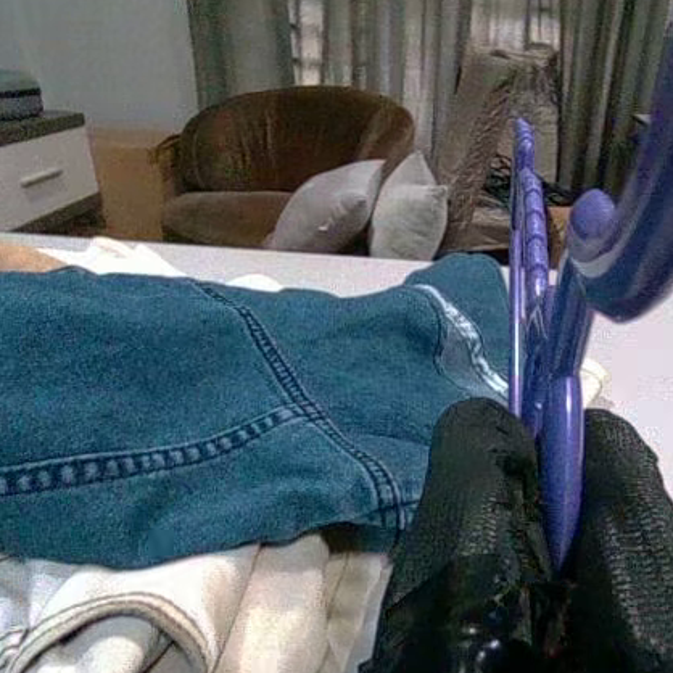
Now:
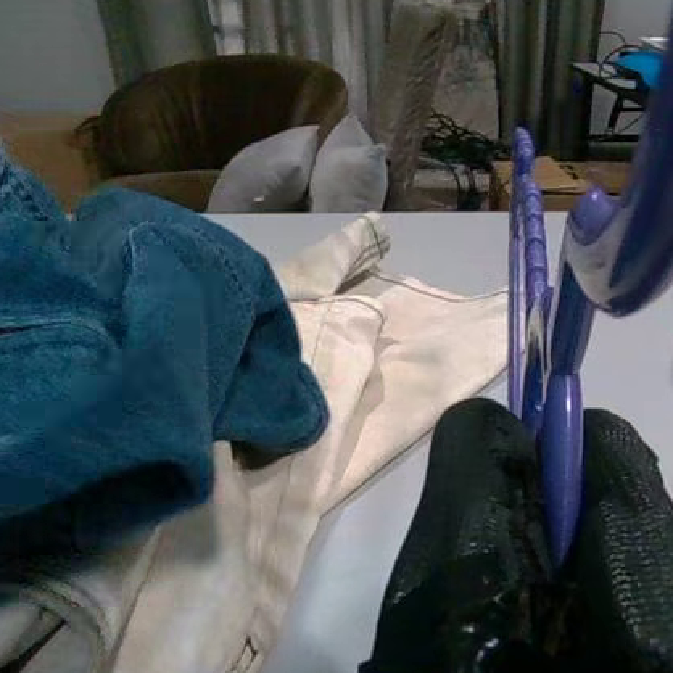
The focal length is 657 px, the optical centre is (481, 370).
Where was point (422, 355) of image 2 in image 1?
hidden
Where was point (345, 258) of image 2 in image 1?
hidden
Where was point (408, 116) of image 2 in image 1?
[472, 160]
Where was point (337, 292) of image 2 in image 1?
hidden
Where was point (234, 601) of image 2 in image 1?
[308, 642]
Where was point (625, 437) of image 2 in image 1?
on the gripper
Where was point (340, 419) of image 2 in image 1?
hidden
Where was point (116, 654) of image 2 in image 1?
out of view
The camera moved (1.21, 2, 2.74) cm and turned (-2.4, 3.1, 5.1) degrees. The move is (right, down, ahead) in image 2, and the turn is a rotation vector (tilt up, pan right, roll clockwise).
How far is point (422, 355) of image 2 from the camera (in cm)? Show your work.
In image 1: hidden, so can't triangulate
Depth by eye ~ 38.5 cm
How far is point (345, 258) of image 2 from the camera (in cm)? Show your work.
In image 1: hidden, so can't triangulate
Depth by eye ~ 45.4 cm
